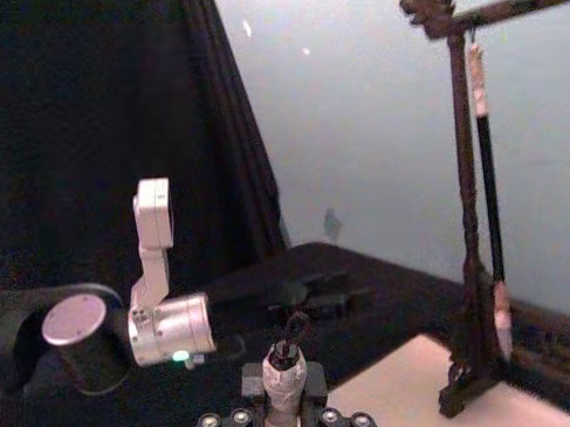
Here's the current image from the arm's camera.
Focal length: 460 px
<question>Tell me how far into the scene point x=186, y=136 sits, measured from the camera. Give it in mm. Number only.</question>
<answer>1000</answer>
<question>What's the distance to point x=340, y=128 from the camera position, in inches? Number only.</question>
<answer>31.4</answer>
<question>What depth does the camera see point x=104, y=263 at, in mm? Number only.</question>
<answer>923</answer>
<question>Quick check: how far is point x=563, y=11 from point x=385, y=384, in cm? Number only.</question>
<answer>40.5</answer>
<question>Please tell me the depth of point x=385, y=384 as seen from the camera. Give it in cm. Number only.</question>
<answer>49.4</answer>
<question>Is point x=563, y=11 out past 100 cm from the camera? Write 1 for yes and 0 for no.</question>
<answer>0</answer>
